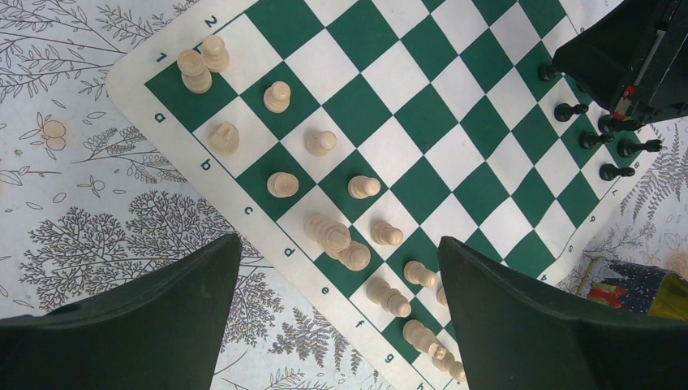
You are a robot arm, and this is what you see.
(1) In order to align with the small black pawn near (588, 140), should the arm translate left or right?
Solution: right
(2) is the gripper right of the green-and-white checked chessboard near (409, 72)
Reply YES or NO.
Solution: NO
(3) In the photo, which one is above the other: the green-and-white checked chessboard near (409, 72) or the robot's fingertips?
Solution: the green-and-white checked chessboard near (409, 72)
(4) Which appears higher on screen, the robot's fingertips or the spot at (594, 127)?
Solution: the spot at (594, 127)
